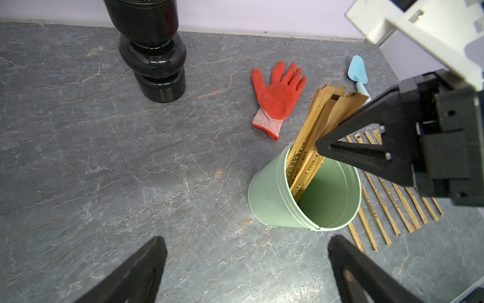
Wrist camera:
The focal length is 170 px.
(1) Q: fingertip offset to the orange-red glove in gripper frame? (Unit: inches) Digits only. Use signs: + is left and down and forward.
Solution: (-3.3, -0.2, 14.4)
